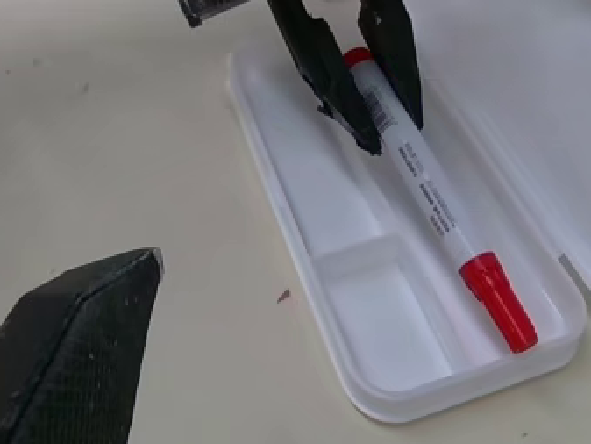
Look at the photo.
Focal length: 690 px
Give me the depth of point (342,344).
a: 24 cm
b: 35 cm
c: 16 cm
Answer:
a
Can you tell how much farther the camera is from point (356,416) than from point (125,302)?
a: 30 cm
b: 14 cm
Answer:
b
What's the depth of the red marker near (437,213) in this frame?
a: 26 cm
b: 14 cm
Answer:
a
